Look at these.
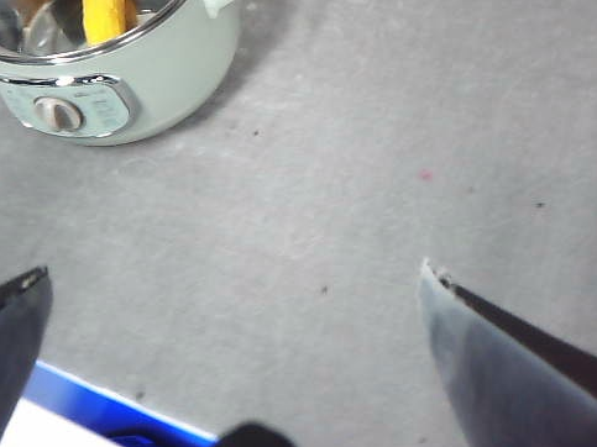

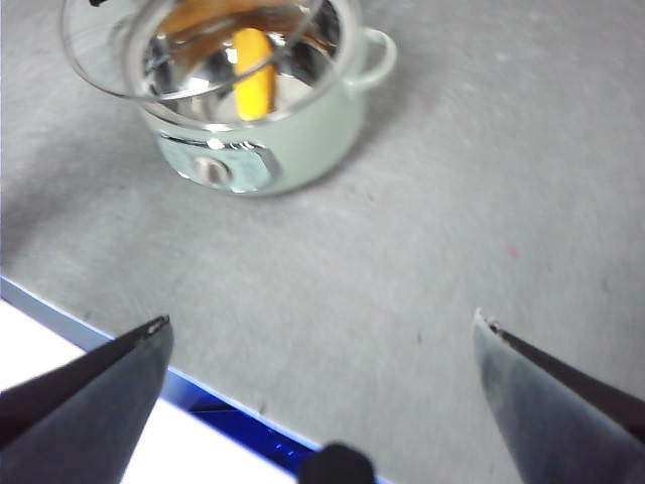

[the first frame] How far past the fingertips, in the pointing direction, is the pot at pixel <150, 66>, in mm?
346mm
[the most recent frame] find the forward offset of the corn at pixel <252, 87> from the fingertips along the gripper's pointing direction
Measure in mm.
401mm
